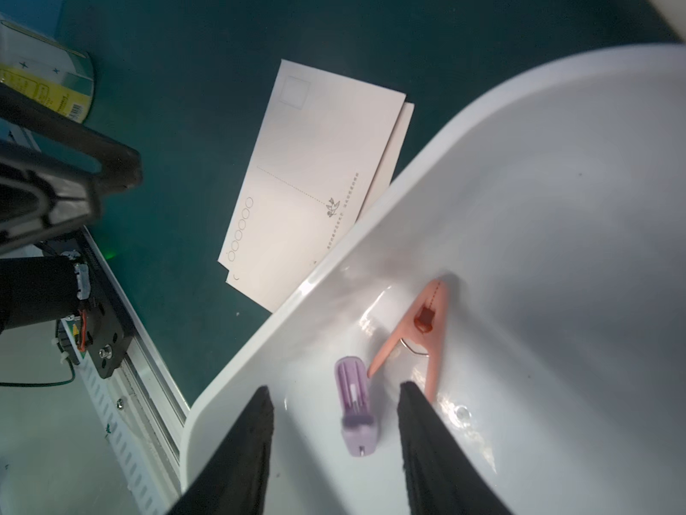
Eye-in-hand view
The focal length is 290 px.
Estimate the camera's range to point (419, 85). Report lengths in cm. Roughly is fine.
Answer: It's roughly 15 centimetres from the lens.
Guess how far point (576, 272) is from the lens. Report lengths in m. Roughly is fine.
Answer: The depth is 0.12 metres.
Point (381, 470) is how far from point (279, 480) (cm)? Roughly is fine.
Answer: My estimate is 6 centimetres.
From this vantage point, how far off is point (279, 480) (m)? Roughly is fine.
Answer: I'd say 0.17 metres.
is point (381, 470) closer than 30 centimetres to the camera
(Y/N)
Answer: Y
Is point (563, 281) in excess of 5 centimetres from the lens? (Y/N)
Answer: Y
